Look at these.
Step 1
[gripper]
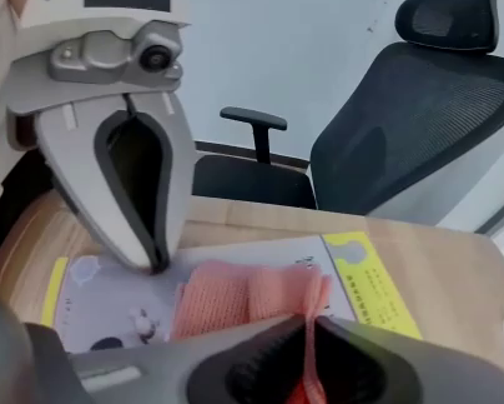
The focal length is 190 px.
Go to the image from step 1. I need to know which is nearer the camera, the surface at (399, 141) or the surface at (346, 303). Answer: surface at (346, 303)
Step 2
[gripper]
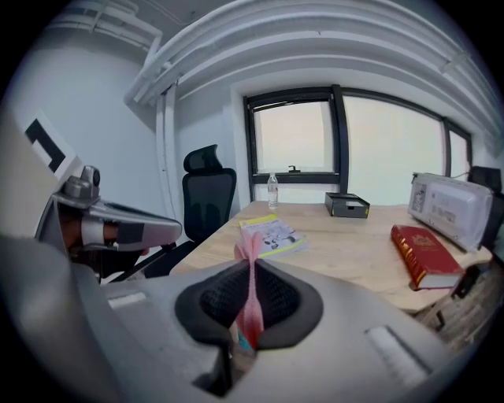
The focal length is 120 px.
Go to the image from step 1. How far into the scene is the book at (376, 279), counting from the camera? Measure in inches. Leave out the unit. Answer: 4.7
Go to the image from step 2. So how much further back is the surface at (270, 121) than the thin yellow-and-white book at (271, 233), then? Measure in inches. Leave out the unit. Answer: 26.2
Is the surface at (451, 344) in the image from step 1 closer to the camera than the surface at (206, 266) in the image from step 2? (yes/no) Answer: Yes.
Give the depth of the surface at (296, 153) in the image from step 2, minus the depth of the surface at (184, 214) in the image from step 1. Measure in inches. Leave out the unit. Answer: 38.3
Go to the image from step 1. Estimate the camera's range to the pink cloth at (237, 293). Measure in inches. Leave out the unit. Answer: 4.7
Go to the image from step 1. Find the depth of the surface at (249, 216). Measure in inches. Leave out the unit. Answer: 7.2
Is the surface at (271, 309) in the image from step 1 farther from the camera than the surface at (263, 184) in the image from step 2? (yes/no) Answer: No.
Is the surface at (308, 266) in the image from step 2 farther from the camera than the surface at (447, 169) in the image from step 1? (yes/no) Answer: No.
